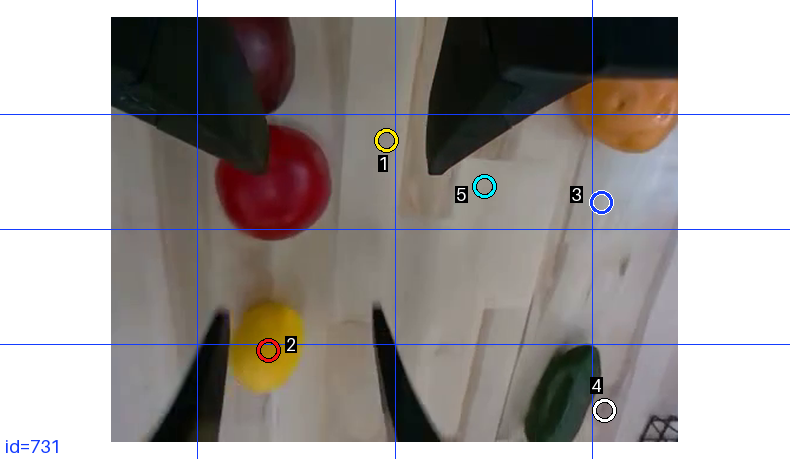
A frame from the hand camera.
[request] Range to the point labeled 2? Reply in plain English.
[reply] Roughly 257 millimetres.
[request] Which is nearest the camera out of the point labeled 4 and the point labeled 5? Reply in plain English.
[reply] It's the point labeled 5.
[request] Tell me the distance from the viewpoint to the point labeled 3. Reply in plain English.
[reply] 323 millimetres or so.
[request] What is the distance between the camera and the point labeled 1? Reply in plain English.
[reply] That's 270 millimetres.
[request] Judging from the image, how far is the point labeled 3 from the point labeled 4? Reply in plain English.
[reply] Somewhere around 238 millimetres.
